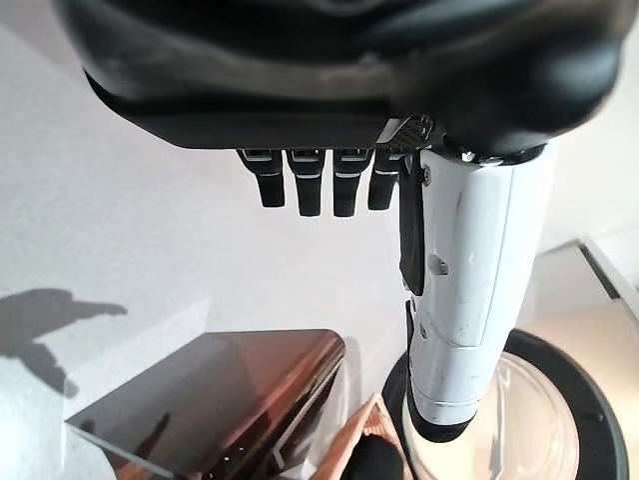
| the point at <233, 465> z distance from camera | 11.9 in |
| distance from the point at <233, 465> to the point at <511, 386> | 22.6 in |
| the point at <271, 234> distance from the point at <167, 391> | 19.0 in |
